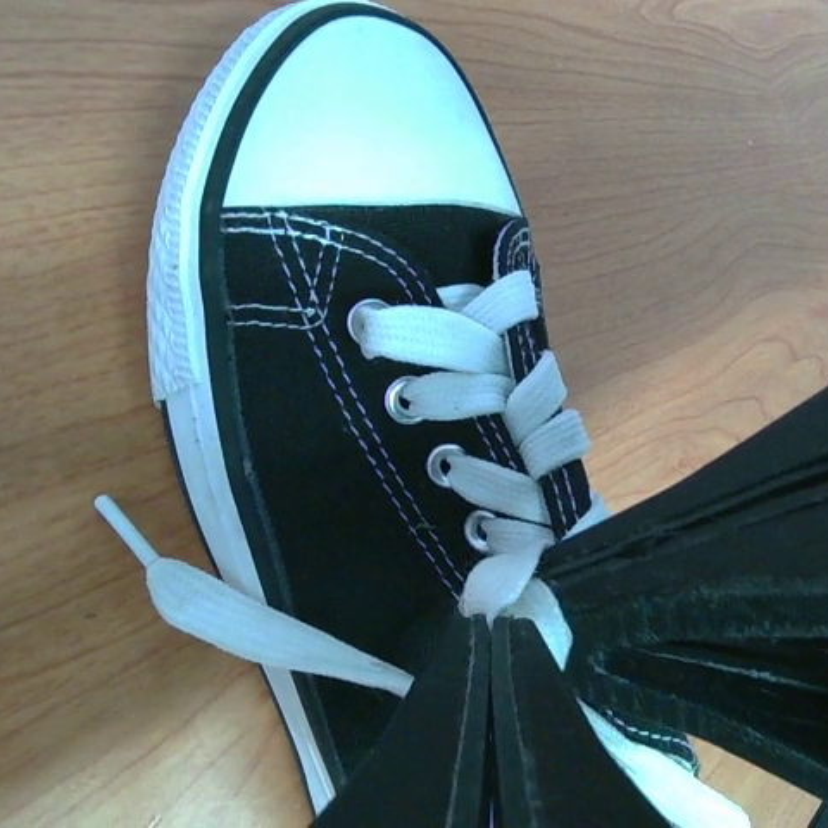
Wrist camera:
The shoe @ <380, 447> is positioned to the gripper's left.
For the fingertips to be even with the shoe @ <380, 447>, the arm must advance 49 mm.
